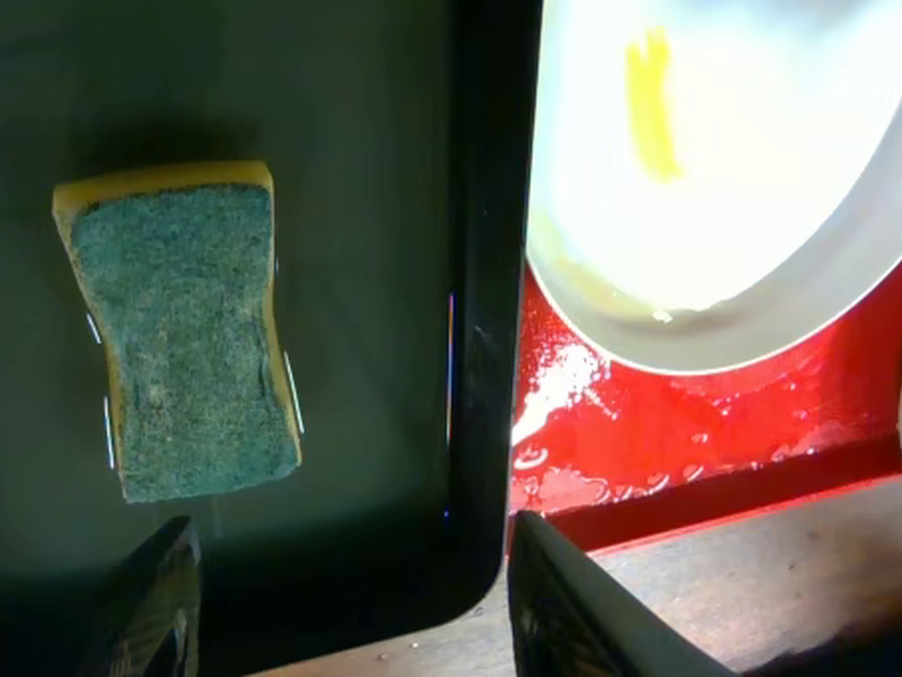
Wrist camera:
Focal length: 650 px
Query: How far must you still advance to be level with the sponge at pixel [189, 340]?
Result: Only counting the approach direction, the sponge at pixel [189, 340] is forward of the fingertip plane by 8.4 centimetres.
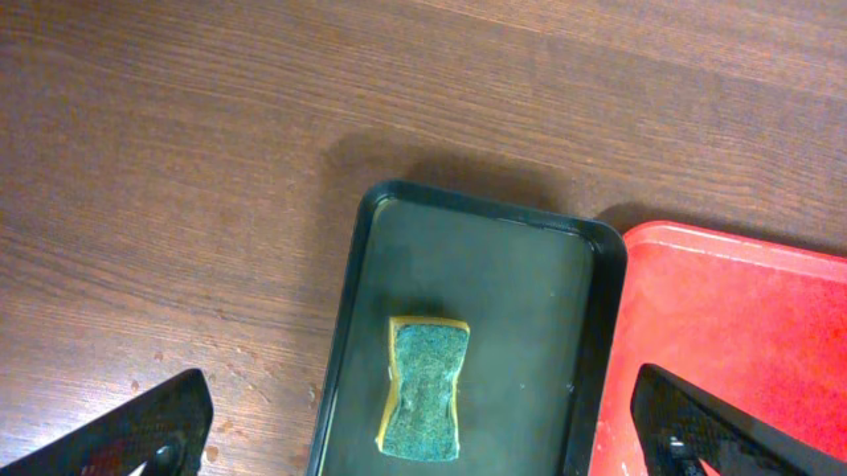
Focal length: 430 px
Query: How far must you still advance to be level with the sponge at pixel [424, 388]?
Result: Only counting the approach direction, the sponge at pixel [424, 388] is forward of the fingertip plane by 14.9 centimetres.
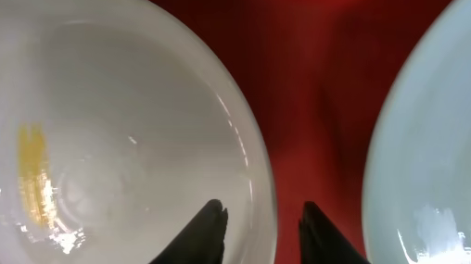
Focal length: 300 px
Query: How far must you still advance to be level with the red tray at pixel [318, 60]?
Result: Only counting the approach direction, the red tray at pixel [318, 60] is forward of the fingertip plane by 5.2 centimetres.
